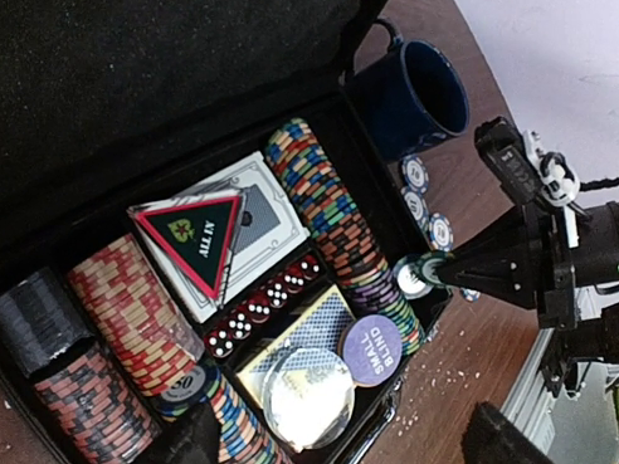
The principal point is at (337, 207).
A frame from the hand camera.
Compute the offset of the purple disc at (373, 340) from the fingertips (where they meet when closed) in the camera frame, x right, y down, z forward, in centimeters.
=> (2.1, 3.3, 17.0)
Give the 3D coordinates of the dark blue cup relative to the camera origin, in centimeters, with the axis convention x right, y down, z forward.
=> (5.1, -7.9, 29.6)
